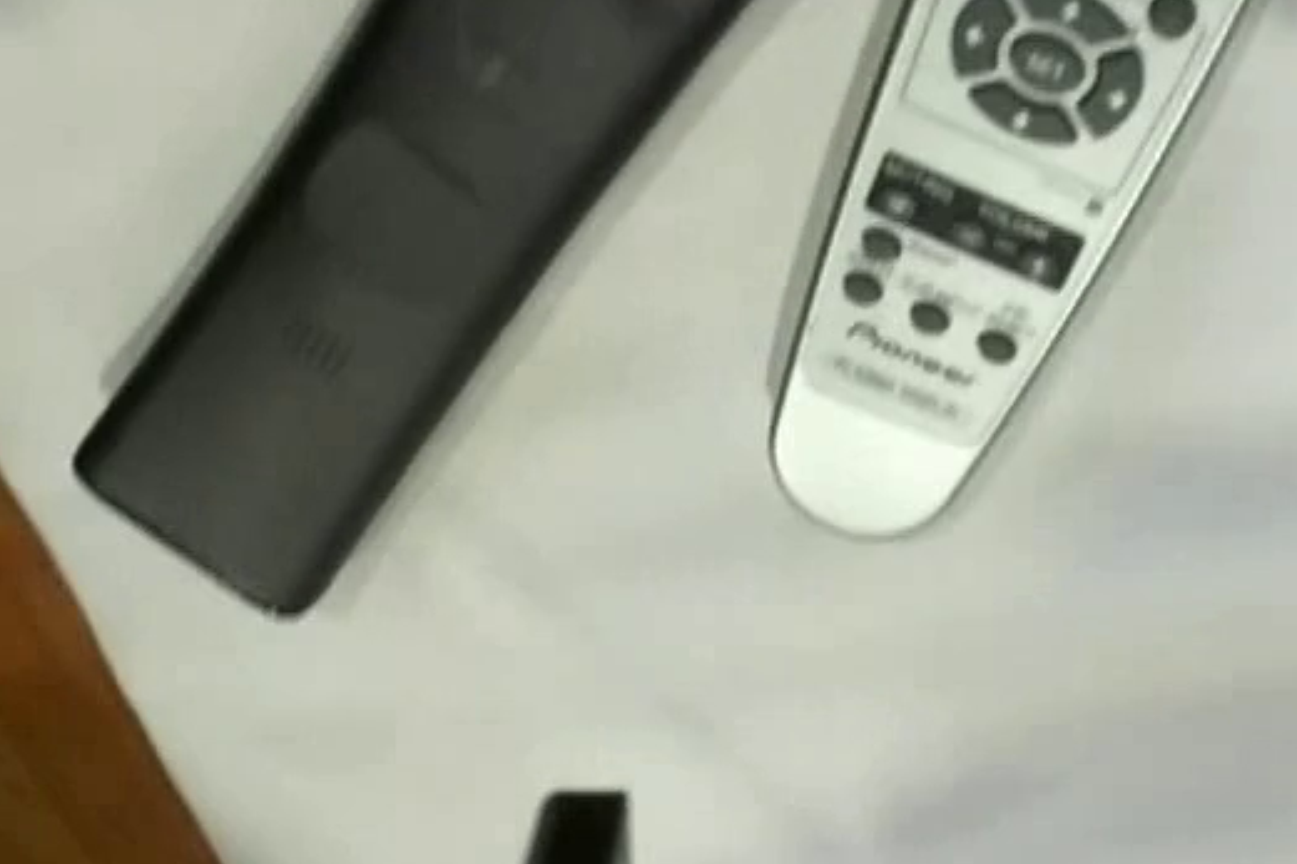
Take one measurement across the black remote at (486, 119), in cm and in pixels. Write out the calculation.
Actual size ≈ 4.6 cm
Edge pixels: (360, 26), (592, 198)
Size in pixels = √((592 − 360)² + (198 − 26)²) = 289 px
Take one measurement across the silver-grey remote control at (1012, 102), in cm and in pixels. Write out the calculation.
Actual size ≈ 4.7 cm
Edge pixels: (890, 41), (1155, 174)
Size in pixels = √((1155 − 890)² + (174 − 41)²) = 297 px
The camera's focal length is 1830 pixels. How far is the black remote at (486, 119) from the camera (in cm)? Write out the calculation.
Distance from the camera = focal length × actual size / size in pixels = 1830 × 4.6 / 289 = 29.1 cm
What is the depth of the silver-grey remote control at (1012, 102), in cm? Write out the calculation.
Distance from the camera = focal length × actual size / size in pixels = 1830 × 4.7 / 297 = 29.0 cm
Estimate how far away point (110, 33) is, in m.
0.326
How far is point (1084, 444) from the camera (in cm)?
33.1
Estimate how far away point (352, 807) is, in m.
0.421
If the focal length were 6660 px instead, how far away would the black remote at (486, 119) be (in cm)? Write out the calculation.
Distance from the camera = focal length × actual size / size in pixels = 6660 × 4.6 / 289 = 106.0 cm
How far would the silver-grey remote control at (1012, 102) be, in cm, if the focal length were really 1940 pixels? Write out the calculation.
Distance from the camera = focal length × actual size / size in pixels = 1940 × 4.7 / 297 = 30.7 cm
